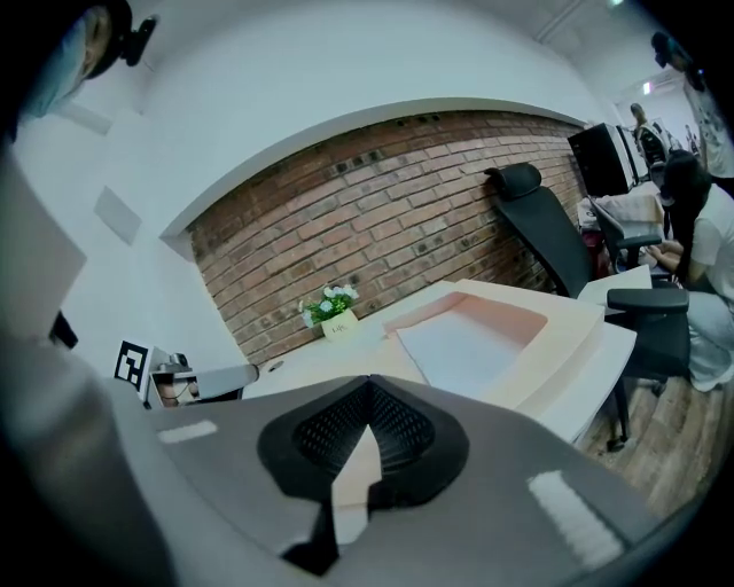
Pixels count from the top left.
lens-to-surface at (508, 182) distance ... 48.3 cm
lens-to-surface at (520, 209) distance ... 49.2 cm
lens-to-surface at (408, 158) distance ... 59.3 cm
lens-to-surface at (287, 184) distance ... 56.5 cm
lens-to-surface at (482, 158) distance ... 61.4 cm
lens-to-surface at (407, 399) distance ... 7.5 cm
